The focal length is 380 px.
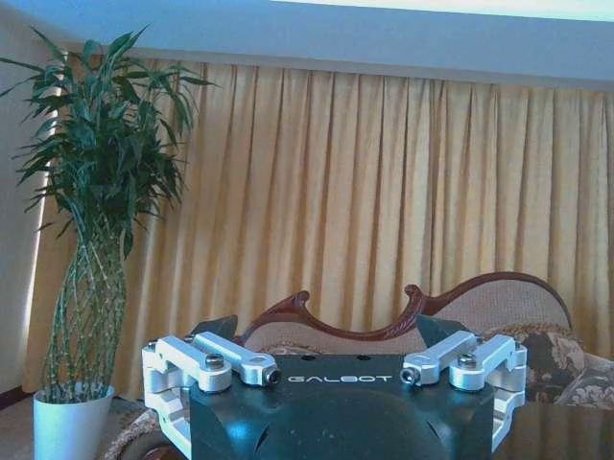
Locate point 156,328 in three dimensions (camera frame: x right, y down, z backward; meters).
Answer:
(-0.980, 0.609, -2.441)

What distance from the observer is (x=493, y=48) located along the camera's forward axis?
80.45 inches

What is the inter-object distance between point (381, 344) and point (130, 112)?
5.780ft

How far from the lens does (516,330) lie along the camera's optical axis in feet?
5.371

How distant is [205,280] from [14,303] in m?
1.169

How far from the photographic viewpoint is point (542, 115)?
8.369 feet

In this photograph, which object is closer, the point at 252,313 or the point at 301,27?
the point at 301,27

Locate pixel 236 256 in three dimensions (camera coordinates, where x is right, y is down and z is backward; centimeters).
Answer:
(-47.3, 14.4, -250.3)

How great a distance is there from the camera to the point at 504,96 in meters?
2.579

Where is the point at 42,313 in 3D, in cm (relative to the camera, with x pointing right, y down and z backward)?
(-172.8, 51.8, -244.1)

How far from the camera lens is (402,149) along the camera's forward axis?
2510 mm

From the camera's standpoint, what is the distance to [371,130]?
2.544m

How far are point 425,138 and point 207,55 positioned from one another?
1.545 metres

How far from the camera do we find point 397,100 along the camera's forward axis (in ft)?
8.372

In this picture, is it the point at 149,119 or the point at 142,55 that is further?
the point at 142,55

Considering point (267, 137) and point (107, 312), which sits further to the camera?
point (267, 137)

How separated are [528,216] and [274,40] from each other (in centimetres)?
196.4

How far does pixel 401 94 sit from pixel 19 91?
2.361 m

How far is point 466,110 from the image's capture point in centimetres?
257.0

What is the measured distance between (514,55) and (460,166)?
0.714 metres

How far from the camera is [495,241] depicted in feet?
8.139
